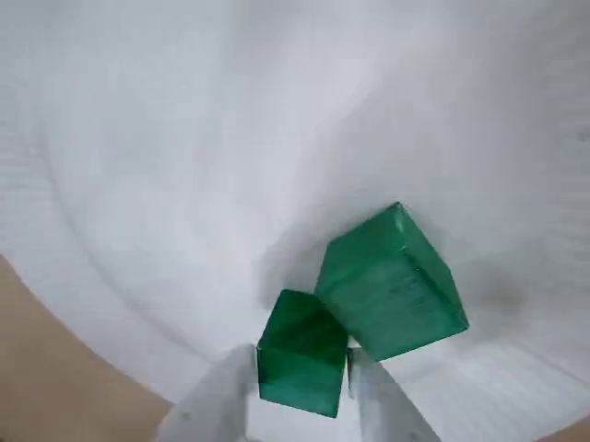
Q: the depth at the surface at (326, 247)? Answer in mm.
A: 96 mm
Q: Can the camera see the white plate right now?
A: yes
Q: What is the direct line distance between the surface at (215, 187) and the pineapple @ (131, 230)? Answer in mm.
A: no pineapple in view
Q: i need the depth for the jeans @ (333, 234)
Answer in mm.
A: not in the image
